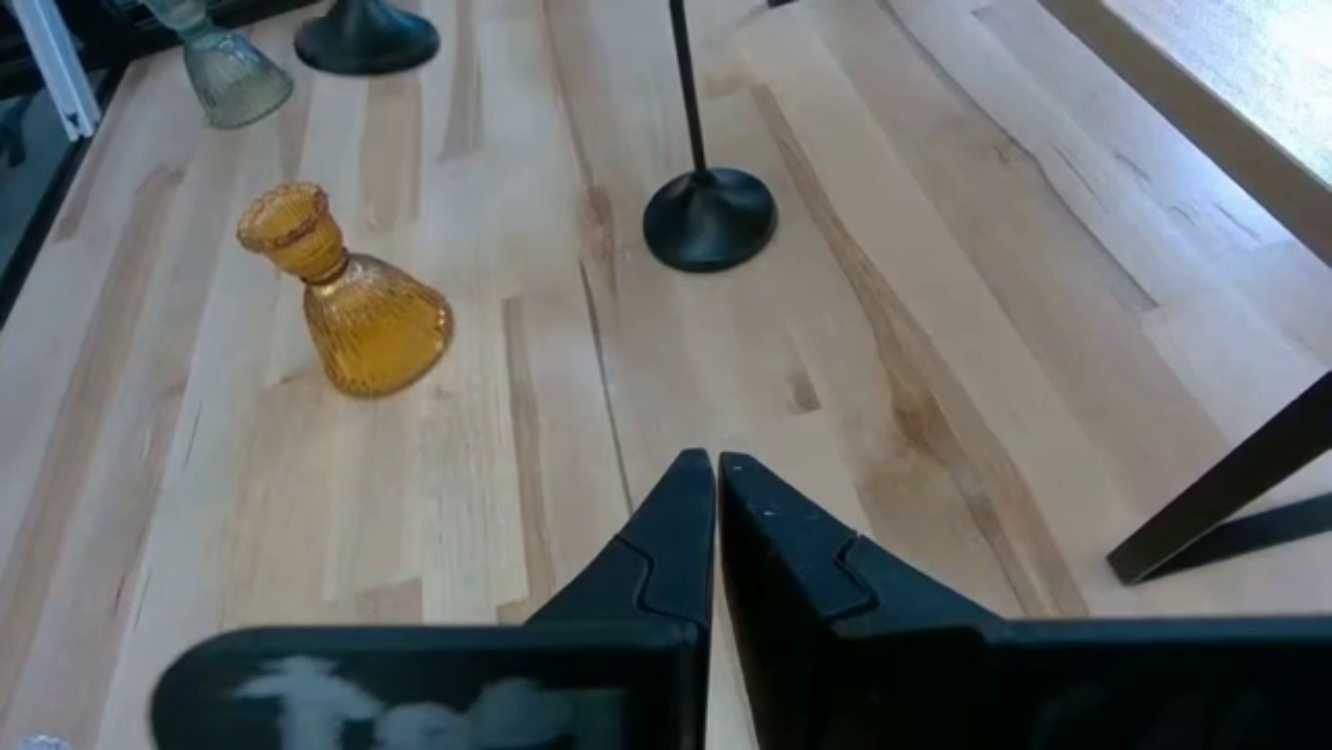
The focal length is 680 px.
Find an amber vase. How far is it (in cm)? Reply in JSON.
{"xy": [377, 315], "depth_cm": 31.3}
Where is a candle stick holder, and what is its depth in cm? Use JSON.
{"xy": [710, 217], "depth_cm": 33.0}
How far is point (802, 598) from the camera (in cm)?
6.6
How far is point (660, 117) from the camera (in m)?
0.406
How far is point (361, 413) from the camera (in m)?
0.325
